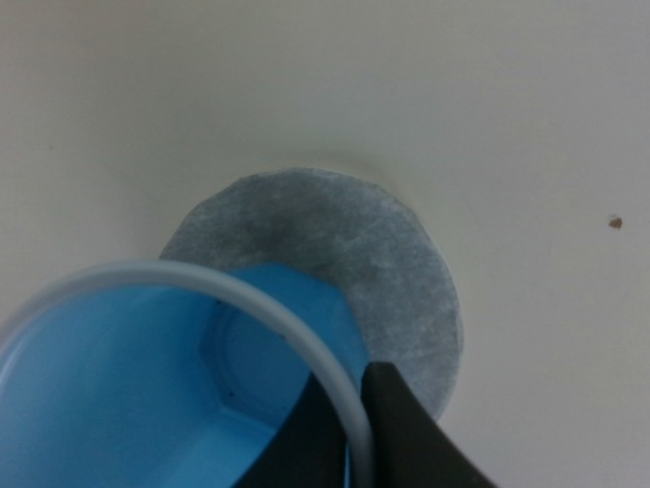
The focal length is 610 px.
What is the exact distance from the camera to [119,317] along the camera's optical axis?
0.16 meters

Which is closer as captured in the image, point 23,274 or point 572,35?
point 572,35

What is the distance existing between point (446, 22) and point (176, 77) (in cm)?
7.3

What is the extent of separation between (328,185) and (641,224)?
0.08 metres

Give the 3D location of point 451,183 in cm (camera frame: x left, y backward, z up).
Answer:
(-3.3, -15.9, 1.6)

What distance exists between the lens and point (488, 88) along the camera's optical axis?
157 mm

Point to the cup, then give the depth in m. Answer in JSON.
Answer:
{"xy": [130, 393], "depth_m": 0.158}

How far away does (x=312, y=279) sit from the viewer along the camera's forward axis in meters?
0.16

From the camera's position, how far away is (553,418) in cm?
15.8

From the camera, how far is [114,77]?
6.71 inches

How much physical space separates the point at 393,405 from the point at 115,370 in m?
0.09

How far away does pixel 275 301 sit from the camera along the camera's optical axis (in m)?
0.16

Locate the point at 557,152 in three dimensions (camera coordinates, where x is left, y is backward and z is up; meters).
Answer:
(-0.058, -0.155, 0.023)

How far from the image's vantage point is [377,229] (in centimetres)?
15.8

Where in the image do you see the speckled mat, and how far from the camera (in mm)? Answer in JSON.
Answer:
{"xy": [394, 271], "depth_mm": 158}

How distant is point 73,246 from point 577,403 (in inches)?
5.62

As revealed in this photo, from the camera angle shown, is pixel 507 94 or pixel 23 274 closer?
pixel 507 94

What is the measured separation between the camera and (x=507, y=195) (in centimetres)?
15.7
